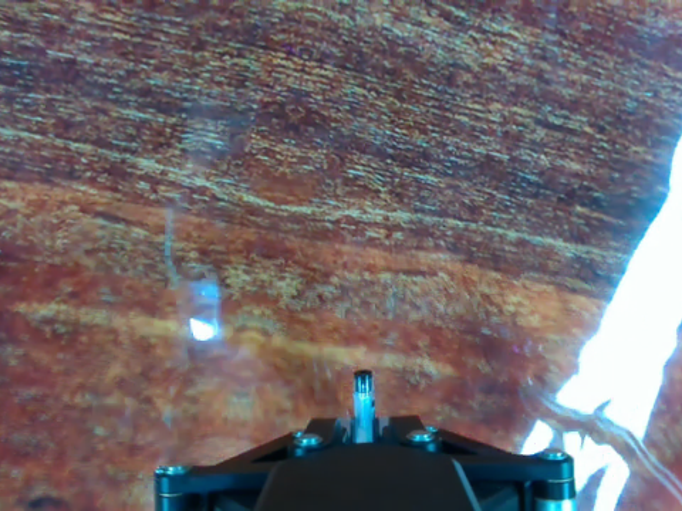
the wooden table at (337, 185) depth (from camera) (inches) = 11
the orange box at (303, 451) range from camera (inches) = not in the image
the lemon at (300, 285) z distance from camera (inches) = can't see any lemon
